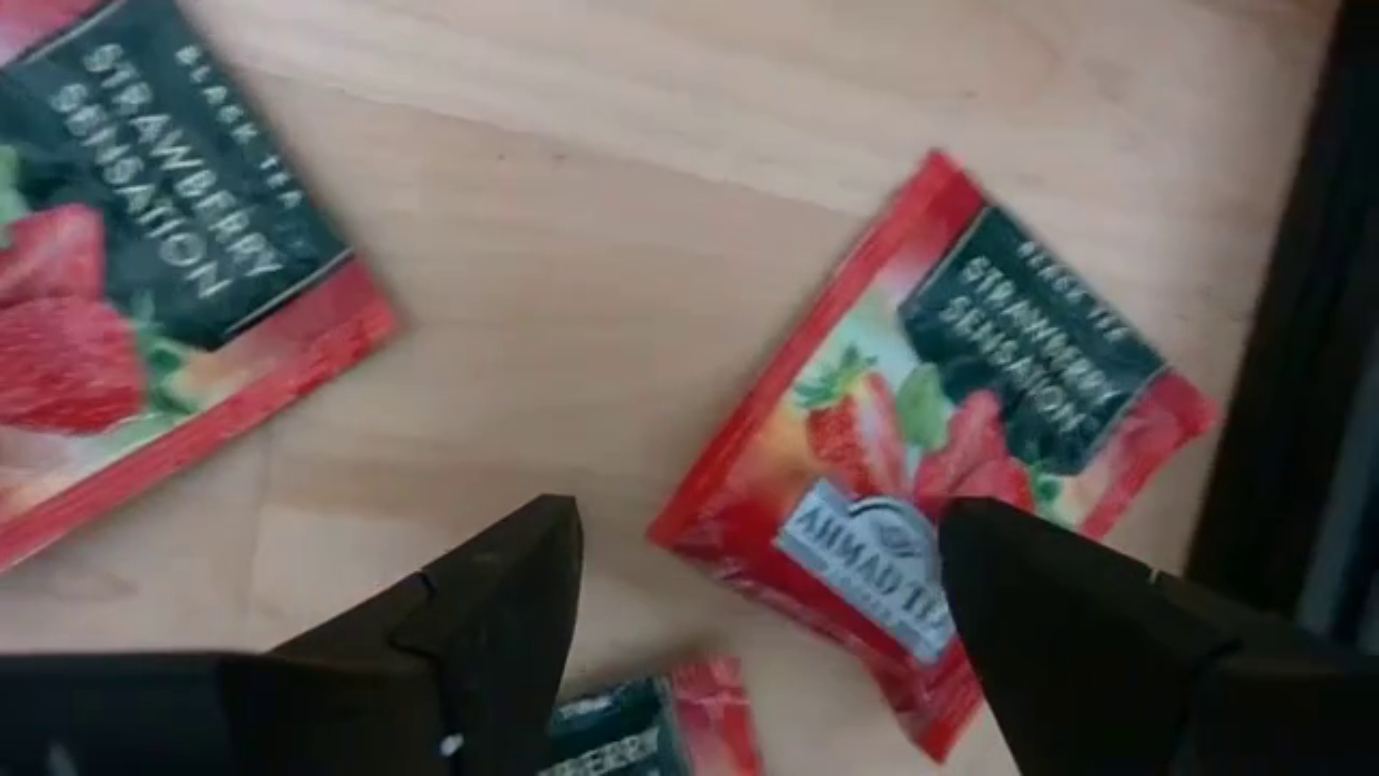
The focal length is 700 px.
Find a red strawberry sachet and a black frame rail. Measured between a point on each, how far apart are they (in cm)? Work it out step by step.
Red strawberry sachet: pixel (938, 464), depth ≈ 11.3 cm
Black frame rail: pixel (1336, 324), depth ≈ 11.2 cm
Difference across the image ≈ 6.9 cm
Depth difference = 11.3 - 11.2 = 0.1 cm
Distance = sqrt(difference across the image^2 + depth difference^2) = sqrt(6.9^2 + 0.1^2) = 6.9 cm
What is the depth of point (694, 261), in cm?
10.4
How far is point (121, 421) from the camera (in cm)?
9.1
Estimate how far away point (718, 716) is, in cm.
11.3
